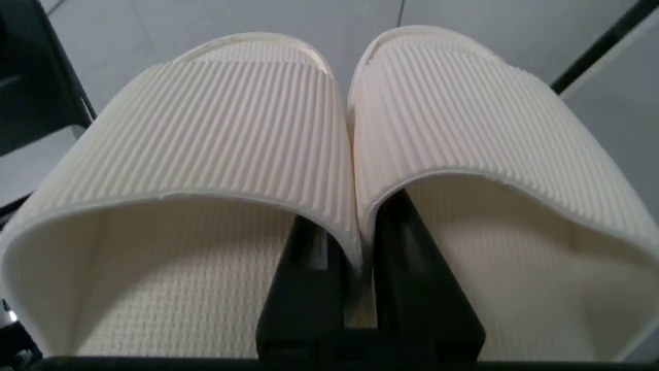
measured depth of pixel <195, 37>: 810 mm
